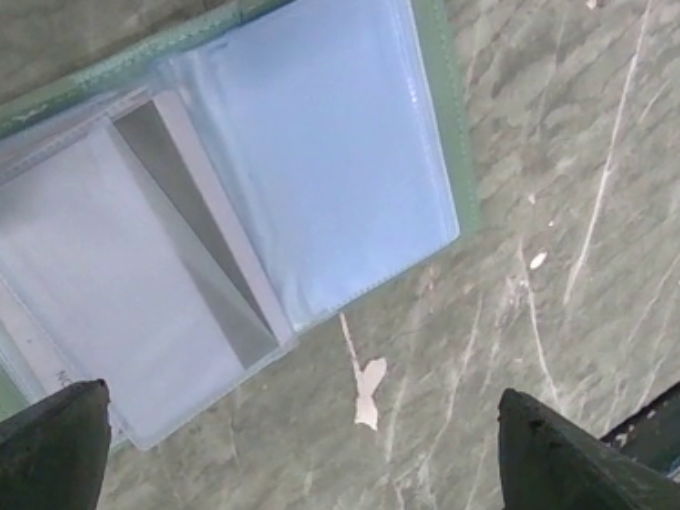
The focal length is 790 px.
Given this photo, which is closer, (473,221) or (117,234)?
(117,234)

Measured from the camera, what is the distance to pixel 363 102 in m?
0.218

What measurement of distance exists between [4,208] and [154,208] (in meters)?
0.035

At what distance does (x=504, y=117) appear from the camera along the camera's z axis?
0.864ft

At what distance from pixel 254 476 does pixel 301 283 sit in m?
0.081

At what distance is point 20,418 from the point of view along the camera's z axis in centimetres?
11.9

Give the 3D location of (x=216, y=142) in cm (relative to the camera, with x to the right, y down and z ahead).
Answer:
(-3.1, -2.8, 20.0)

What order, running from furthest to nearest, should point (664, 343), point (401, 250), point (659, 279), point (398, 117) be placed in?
point (664, 343)
point (659, 279)
point (401, 250)
point (398, 117)

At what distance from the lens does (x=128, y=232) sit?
7.68 inches

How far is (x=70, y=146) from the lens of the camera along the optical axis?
18.1cm

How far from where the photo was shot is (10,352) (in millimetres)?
193

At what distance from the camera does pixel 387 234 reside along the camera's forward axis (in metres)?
0.245

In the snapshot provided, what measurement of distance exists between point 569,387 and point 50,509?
0.283 meters

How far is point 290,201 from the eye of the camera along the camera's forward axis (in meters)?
0.220

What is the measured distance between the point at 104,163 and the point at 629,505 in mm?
141

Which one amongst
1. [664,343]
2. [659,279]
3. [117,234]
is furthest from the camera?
[664,343]

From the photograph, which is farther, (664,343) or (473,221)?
(664,343)

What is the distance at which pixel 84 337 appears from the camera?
0.659 feet

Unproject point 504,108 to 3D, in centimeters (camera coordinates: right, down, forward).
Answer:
(5.4, -4.8, 26.2)

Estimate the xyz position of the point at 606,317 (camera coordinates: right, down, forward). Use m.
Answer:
(0.117, 0.028, 0.347)

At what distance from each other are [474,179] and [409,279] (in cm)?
4.0

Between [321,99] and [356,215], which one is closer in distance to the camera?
[321,99]

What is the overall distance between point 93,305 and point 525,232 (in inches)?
6.43
